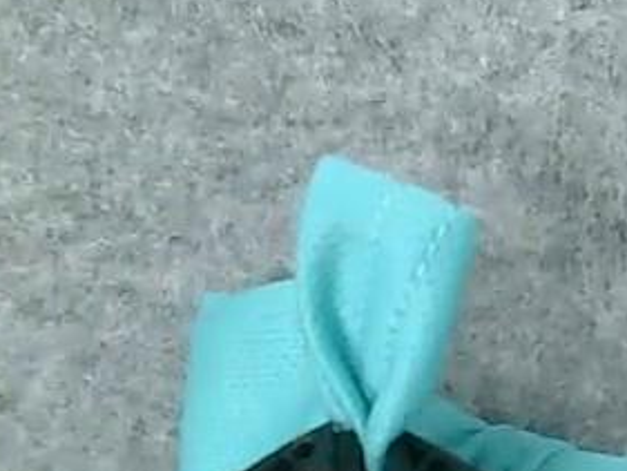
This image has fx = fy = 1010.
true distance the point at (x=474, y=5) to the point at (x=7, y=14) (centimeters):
8.6
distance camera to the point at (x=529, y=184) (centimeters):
18.4
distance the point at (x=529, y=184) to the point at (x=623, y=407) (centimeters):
4.4
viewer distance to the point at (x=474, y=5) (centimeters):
19.2
